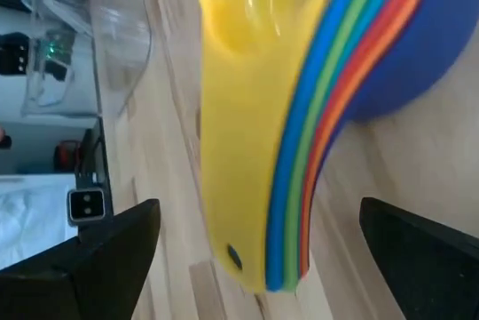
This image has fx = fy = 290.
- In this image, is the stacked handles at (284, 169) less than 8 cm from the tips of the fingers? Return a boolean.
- True
